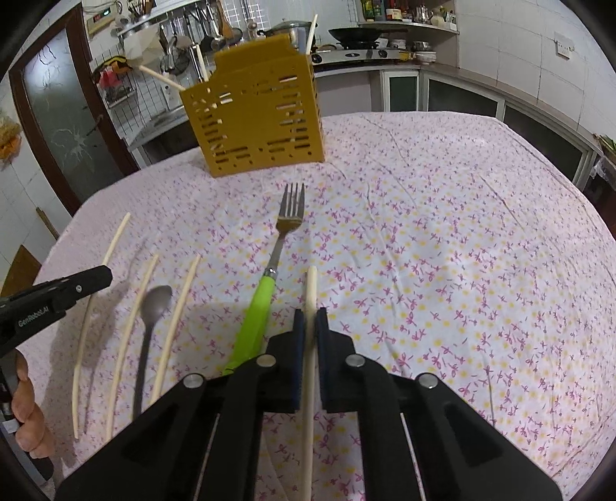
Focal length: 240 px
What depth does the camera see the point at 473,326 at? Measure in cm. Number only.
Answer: 11.7
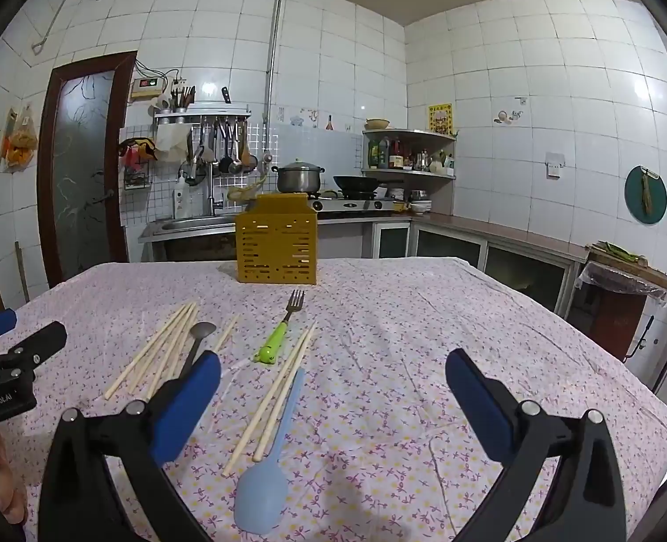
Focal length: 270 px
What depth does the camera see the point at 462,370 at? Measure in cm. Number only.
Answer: 8.8
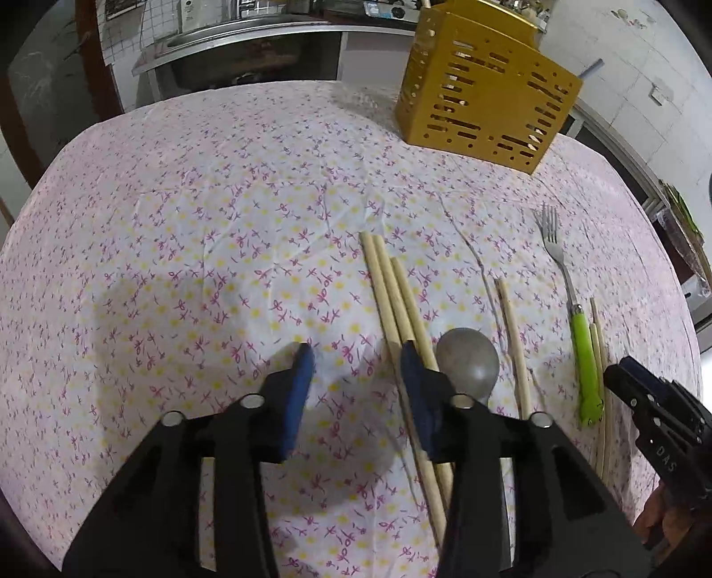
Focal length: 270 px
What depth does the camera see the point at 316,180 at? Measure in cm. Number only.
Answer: 17.6
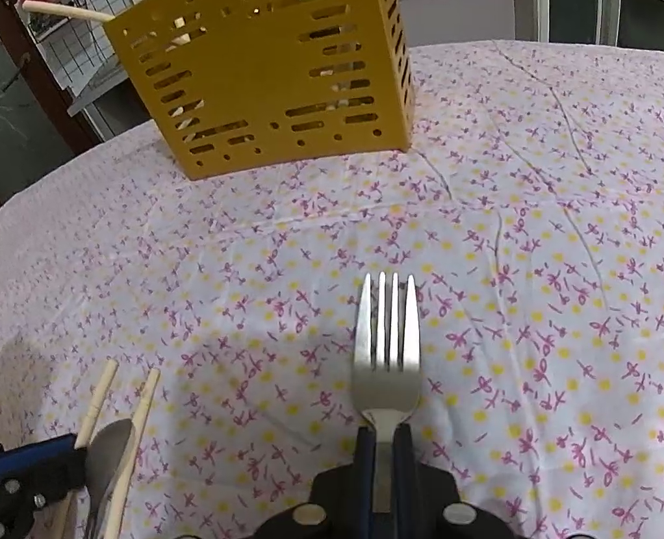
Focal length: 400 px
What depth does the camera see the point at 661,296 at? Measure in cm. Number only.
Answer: 11.7
